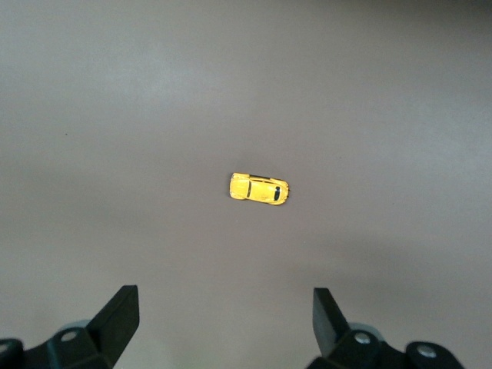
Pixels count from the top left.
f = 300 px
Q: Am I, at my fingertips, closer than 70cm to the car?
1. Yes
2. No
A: 1.
